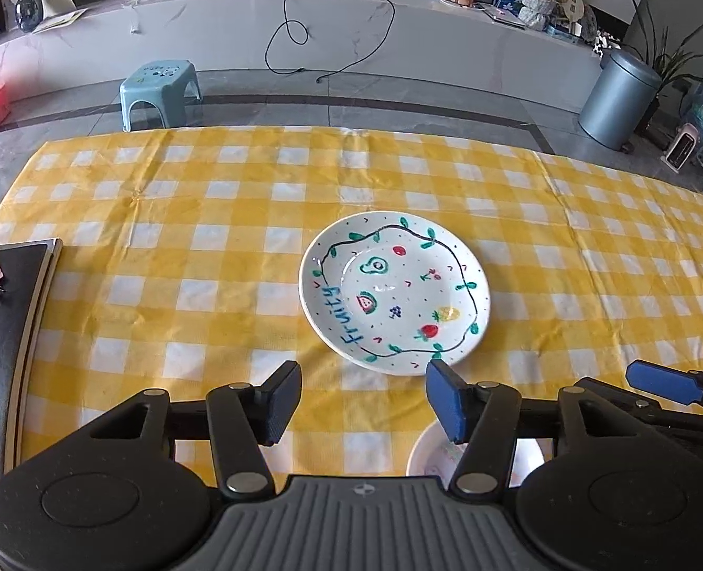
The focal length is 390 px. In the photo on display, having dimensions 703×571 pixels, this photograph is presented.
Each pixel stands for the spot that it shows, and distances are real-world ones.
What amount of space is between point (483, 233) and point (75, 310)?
1.177ft

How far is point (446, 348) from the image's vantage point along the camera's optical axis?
0.27 metres

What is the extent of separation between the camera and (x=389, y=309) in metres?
0.28

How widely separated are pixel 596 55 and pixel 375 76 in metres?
0.95

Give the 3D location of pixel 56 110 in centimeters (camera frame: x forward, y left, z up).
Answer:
(104.0, 111.1, 64.1)

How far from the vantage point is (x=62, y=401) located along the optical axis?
212mm

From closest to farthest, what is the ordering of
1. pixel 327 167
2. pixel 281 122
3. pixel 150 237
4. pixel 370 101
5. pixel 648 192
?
1. pixel 150 237
2. pixel 327 167
3. pixel 648 192
4. pixel 281 122
5. pixel 370 101

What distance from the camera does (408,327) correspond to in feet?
0.91

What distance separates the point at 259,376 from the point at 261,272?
83 millimetres

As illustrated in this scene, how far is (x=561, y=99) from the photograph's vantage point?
1.36 m

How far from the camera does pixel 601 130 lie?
1271 millimetres

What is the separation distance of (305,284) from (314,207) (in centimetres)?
9.1

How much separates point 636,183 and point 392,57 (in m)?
1.05

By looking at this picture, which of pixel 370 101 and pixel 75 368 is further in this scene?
pixel 370 101

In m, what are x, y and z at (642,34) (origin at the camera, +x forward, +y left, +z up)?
(1.176, -1.385, 1.194)

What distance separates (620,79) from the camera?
1.08 m

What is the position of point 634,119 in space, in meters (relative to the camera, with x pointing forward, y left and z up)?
(1.166, -1.135, 0.664)

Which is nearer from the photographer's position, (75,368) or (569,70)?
(75,368)

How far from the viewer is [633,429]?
0.07 m

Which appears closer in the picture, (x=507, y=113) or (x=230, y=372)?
(x=230, y=372)

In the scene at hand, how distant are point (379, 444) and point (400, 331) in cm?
8.1

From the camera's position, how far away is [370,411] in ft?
0.81

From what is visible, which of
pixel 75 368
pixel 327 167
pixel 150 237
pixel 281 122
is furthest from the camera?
pixel 281 122
